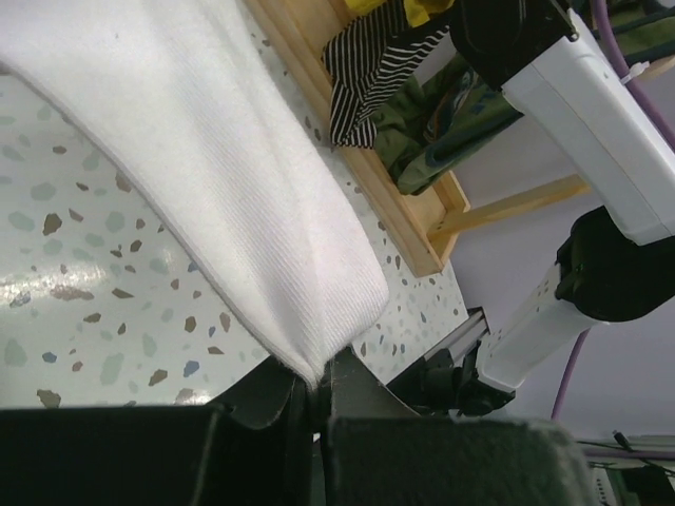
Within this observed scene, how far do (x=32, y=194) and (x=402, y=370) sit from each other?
515mm

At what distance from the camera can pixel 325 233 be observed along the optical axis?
112 millimetres

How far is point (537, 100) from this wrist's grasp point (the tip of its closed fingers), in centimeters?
23.4

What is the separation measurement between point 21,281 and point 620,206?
459 mm

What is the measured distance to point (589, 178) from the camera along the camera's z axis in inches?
11.97

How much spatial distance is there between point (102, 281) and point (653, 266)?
17.81 inches

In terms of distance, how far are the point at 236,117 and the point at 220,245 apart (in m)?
0.036

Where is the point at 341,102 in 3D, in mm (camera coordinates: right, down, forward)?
(-4, -221, 589)

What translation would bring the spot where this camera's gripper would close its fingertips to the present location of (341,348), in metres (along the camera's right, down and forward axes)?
(0.007, 0.000, -0.039)

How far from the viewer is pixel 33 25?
0.100 metres

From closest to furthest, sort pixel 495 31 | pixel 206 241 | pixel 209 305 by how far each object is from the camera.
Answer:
pixel 206 241 < pixel 495 31 < pixel 209 305

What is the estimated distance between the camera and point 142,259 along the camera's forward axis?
386 mm

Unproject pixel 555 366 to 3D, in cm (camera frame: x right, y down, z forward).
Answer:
(42.1, 21.9, 81.3)

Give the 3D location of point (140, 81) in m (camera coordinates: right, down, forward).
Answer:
(-0.053, -0.046, 0.106)

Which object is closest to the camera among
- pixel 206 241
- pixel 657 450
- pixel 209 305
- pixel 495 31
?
pixel 206 241

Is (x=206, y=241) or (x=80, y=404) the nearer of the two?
(x=206, y=241)

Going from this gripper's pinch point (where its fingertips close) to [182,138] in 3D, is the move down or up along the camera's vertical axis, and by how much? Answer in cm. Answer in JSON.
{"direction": "up", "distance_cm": 5.5}

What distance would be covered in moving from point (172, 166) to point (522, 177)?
790 mm

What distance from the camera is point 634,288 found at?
13.00 inches

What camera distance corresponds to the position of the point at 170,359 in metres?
0.382

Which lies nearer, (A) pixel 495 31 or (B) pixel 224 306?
(A) pixel 495 31

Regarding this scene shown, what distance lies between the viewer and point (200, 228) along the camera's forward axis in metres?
0.102

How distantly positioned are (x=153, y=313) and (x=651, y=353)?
791mm

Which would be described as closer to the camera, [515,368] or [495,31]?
[495,31]

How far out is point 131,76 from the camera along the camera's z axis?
0.106 metres

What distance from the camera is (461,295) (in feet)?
2.983

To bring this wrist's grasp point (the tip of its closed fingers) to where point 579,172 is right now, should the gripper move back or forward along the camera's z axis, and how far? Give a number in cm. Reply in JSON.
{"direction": "forward", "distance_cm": 15.8}
